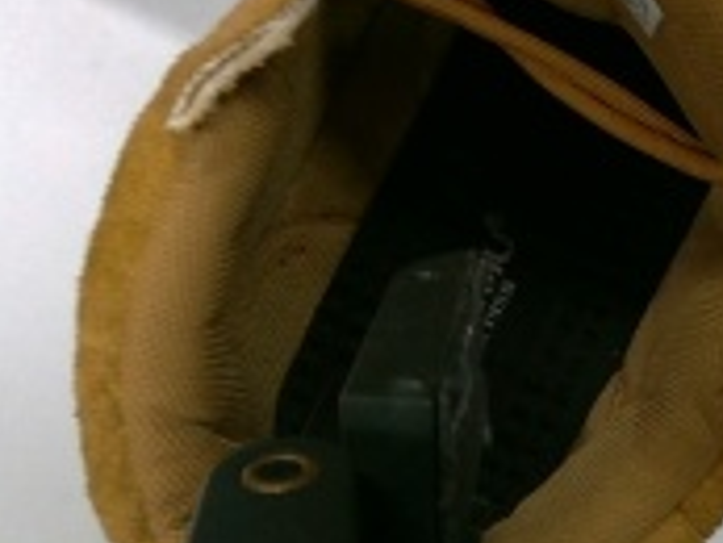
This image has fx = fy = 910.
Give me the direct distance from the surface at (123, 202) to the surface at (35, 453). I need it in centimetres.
Somewhere around 19.9cm.
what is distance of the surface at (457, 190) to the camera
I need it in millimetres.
Depth: 218mm.
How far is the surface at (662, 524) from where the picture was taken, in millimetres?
124mm or so.
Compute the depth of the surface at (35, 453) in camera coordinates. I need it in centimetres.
Close to 28.9cm.
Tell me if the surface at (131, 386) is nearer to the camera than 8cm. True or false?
False
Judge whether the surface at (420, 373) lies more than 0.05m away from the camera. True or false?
True
